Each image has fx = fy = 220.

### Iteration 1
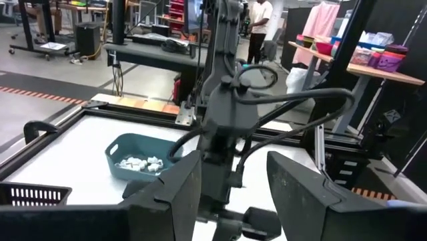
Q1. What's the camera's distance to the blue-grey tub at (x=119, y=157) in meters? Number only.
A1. 0.48


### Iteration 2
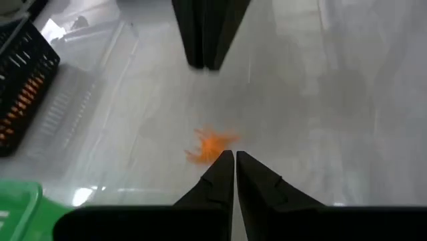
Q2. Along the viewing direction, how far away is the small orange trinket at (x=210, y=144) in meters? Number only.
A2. 0.14

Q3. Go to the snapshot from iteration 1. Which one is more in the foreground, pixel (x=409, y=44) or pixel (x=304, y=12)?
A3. pixel (x=409, y=44)

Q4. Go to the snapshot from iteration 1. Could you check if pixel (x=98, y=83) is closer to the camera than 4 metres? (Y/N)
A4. Y

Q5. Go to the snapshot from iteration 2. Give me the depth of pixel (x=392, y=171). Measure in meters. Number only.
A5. 0.10

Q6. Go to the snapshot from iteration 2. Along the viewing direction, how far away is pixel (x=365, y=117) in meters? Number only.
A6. 0.12

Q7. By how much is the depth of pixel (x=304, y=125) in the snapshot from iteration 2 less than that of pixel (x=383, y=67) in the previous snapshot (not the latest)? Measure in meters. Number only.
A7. 1.85

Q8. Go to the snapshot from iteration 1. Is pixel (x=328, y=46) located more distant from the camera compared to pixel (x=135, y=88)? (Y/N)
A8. N

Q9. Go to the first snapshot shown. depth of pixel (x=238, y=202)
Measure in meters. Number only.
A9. 0.46

